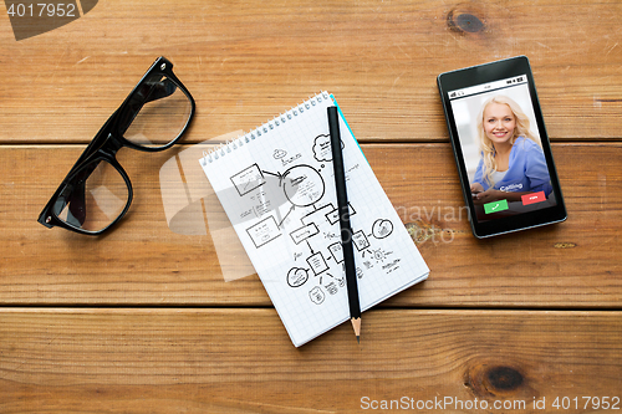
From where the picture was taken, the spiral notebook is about 0.328 m away.
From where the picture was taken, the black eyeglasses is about 0.337 m away.
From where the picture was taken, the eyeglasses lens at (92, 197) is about 0.338 m away.
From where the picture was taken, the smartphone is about 0.326 m away.
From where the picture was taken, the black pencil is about 0.322 m away.
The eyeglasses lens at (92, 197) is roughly 0.047 m across.
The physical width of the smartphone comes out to 0.072 m.
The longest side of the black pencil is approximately 0.173 m.
